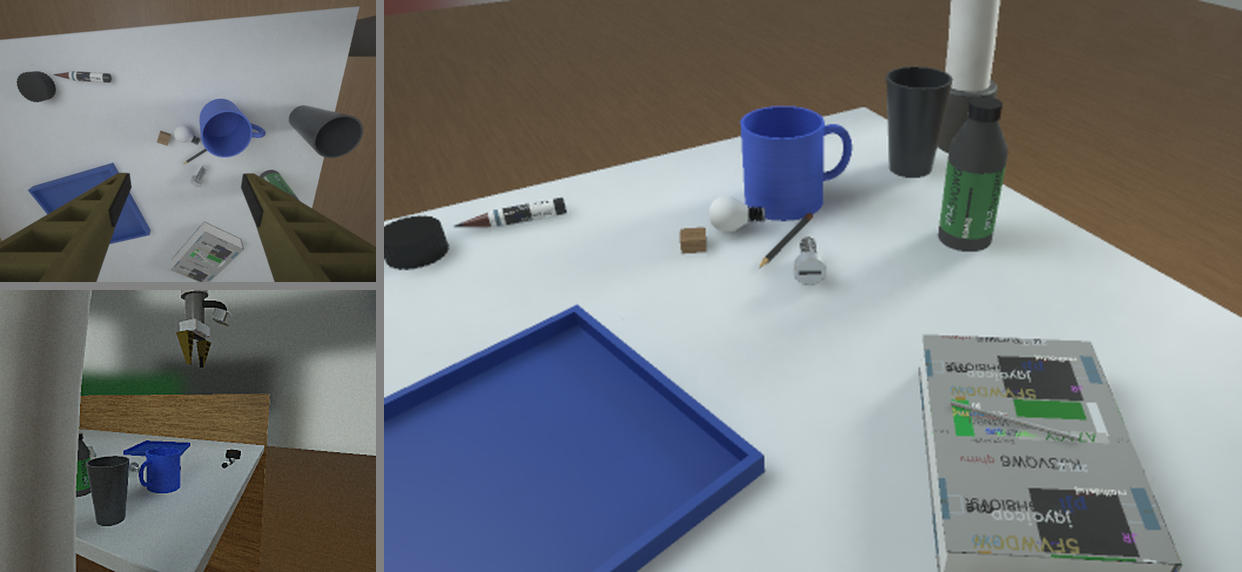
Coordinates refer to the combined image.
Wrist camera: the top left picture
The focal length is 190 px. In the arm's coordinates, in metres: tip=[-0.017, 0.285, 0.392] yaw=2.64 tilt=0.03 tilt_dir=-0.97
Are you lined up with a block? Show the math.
Block: at (164, 138)
Going straight down, the gripper lands at: (191, 91)
Gap right in the picture ≈ -0.057 m
Gap up in the picture ≈ -0.100 m
Picture right, in the arm's axes = (cos(yaw), sin(yaw)) = (cos(2.64), sin(2.64)) = (-0.877, 0.481)
Picture up, in the arm's axes = (-sin(yaw), cos(yaw)) = (-0.481, -0.877)
Move = gap right * picture right + gap up * picture up = -0.057 * (-0.877, 0.481) + (-0.100) * (-0.481, -0.877) = (0.098, 0.060) m
Goal = tip + move = (-0.017, 0.285) + (0.098, 0.060) = (0.081, 0.345) m
Length of the move = sqrt(0.098^2 + 0.060^2) = 0.115 m
Lined up (within 0.02 m)? 0.115 >= 0.02, so no
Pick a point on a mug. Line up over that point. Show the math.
Mug: at (226, 129)
Going straight down, the gripper lands at: (191, 91)
Gap right in the picture ≈ 0.078 m
Gap up in the picture ≈ -0.079 m
Picture right, in the arm's axes = (cos(yaw), sin(yaw)) = (cos(2.64), sin(2.64)) = (-0.877, 0.481)
Picture up, in the arm's axes = (-sin(yaw), cos(yaw)) = (-0.481, -0.877)
Move = gap right * picture right + gap up * picture up = 0.078 * (-0.877, 0.481) + (-0.079) * (-0.481, -0.877) = (-0.030, 0.107) m
Goal = tip + move = (-0.017, 0.285) + (-0.030, 0.107) = (-0.047, 0.392) m
Length of the move = sqrt((-0.030)^2 + 0.107^2) = 0.111 m
Lined up already (within 0.02 m)? 0.111 >= 0.02, so no
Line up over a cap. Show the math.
Cap: at (36, 86)
Going straight down, the gripper lands at: (191, 91)
Gap right in the picture ≈ -0.297 m
Gap up in the picture ≈ 0.007 m
Picture right, in the arm's axes = (cos(yaw), sin(yaw)) = (cos(2.64), sin(2.64)) = (-0.877, 0.481)
Picture up, in the arm's axes = (-sin(yaw), cos(yaw)) = (-0.481, -0.877)
Move = gap right * picture right + gap up * picture up = -0.297 * (-0.877, 0.481) + 0.007 * (-0.481, -0.877) = (0.257, -0.149) m
Goal = tip + move = (-0.017, 0.285) + (0.257, -0.149) = (0.240, 0.136) m
Length of the move = sqrt(0.257^2 + (-0.149)^2) = 0.297 m
Lined up already (within 0.02 m)? 0.297 >= 0.02, so no
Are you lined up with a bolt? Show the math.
Bolt: at (198, 177)
Going straight down, the gripper lands at: (191, 91)
Gap right in the picture ≈ 0.021 m
Gap up in the picture ≈ -0.195 m
Picture right, in the arm's axes = (cos(yaw), sin(yaw)) = (cos(2.64), sin(2.64)) = (-0.877, 0.481)
Picture up, in the arm's axes = (-sin(yaw), cos(yaw)) = (-0.481, -0.877)
Move = gap right * picture right + gap up * picture up = 0.021 * (-0.877, 0.481) + (-0.195) * (-0.481, -0.877) = (0.075, 0.181) m
Goal = tip + move = (-0.017, 0.285) + (0.075, 0.181) = (0.058, 0.466) m
Length of the move = sqrt(0.075^2 + 0.181^2) = 0.196 m
Lined up (within 0.02 m)? 0.196 >= 0.02, so no
